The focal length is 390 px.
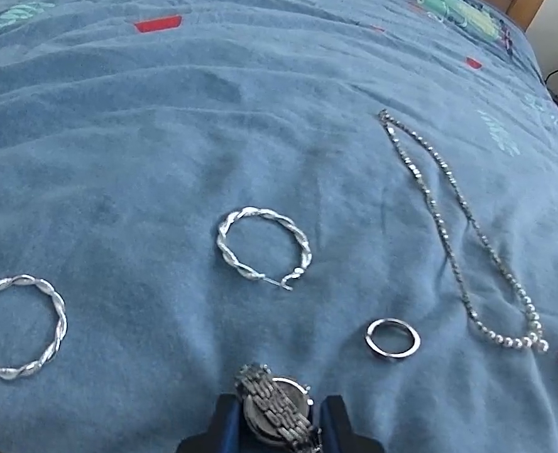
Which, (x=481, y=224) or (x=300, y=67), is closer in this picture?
(x=481, y=224)

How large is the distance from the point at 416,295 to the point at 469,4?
4.210ft

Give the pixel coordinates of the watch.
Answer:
(278, 416)

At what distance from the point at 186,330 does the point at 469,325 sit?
123 mm

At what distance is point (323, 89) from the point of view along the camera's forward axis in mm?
265

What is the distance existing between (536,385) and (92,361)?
0.188 metres

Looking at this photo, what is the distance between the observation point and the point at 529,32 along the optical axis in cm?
130.4

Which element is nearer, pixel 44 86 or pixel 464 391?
pixel 464 391

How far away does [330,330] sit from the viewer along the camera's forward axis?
0.452 ft

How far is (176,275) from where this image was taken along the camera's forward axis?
13.6 centimetres

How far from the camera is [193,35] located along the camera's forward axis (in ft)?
0.921

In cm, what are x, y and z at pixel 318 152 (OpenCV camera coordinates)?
(2.1, -4.1, 20.8)

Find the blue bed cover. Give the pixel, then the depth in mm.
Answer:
(161, 133), 186 mm

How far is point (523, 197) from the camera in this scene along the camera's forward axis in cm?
26.7

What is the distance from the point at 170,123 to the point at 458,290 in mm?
166

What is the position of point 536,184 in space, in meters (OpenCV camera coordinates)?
(0.240, -0.052, 0.305)

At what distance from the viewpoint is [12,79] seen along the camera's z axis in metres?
0.195

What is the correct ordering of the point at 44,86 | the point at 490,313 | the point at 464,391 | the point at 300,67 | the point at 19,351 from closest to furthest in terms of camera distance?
the point at 19,351
the point at 464,391
the point at 490,313
the point at 44,86
the point at 300,67

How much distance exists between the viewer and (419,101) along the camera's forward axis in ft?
1.048
